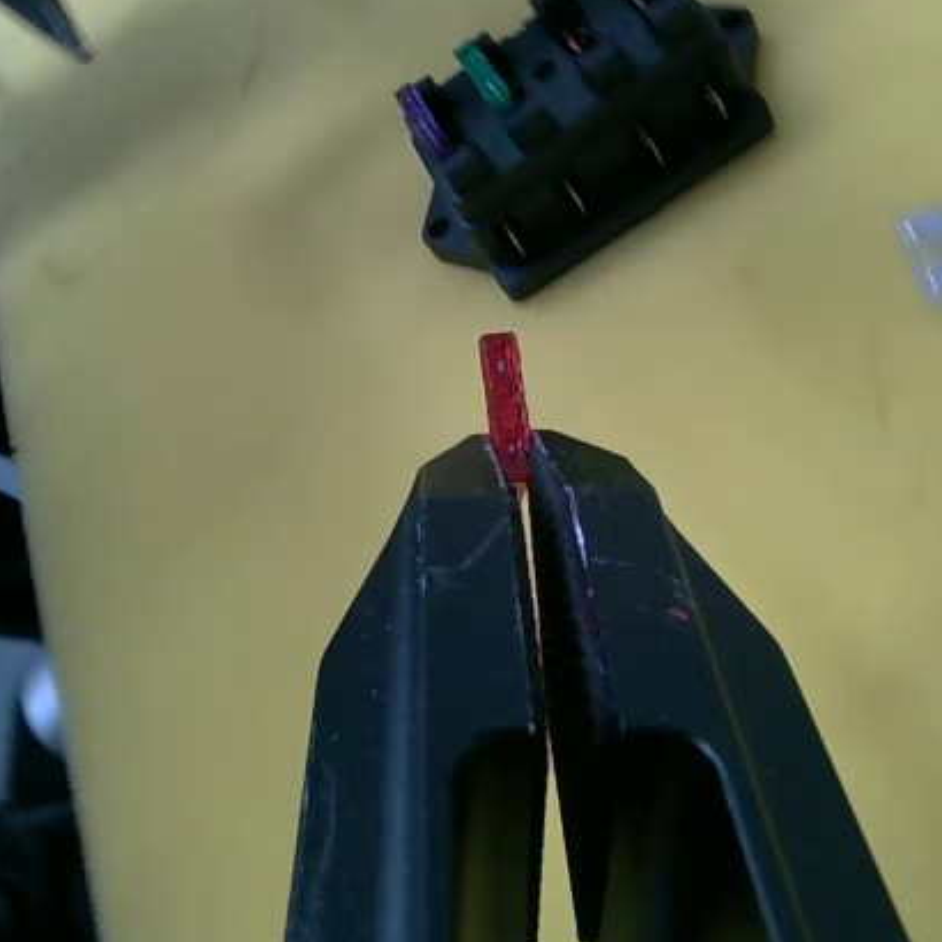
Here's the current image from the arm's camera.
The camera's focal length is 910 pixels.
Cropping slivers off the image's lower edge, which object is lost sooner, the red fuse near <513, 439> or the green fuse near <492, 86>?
the red fuse
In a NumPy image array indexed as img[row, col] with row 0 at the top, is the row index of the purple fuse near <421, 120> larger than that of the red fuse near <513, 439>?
no
